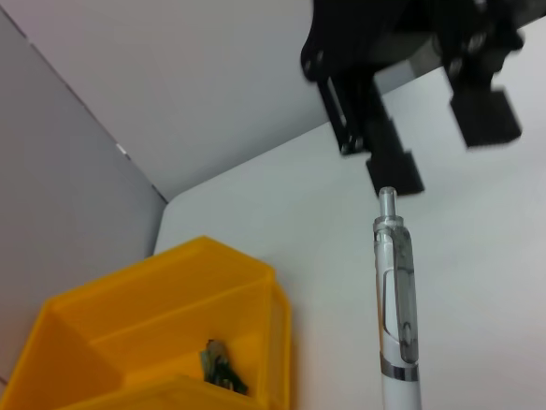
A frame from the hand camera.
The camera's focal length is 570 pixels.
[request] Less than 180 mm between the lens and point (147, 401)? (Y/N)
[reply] N
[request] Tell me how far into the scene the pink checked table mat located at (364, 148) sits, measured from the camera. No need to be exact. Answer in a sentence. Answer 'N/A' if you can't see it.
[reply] N/A
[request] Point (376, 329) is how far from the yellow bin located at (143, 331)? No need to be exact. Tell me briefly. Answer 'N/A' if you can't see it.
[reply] Approximately 224 mm.
